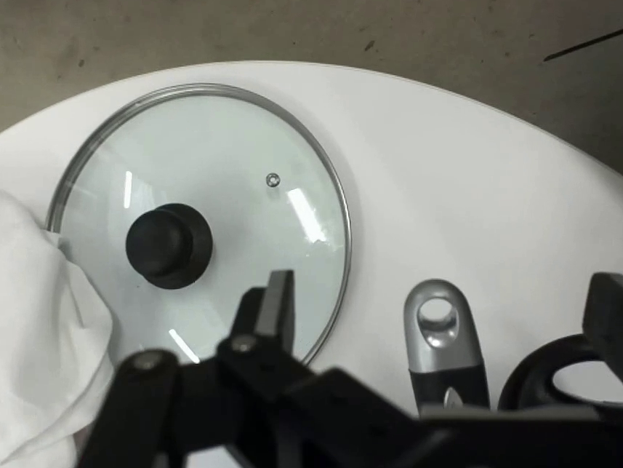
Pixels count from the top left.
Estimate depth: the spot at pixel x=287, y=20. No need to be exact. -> Roughly 1264 millimeters.
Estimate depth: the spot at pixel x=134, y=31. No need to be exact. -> Roughly 1383 millimeters.
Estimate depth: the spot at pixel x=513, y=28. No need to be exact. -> Roughly 1111 millimeters.
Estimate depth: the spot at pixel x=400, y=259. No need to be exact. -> Roughly 372 millimeters.
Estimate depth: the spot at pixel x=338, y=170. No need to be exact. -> Roughly 391 millimeters.
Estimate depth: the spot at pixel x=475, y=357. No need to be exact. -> Roughly 202 millimeters.
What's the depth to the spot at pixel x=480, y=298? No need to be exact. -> Roughly 353 millimeters.
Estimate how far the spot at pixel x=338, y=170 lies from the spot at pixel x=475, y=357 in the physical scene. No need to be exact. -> Roughly 215 millimeters.
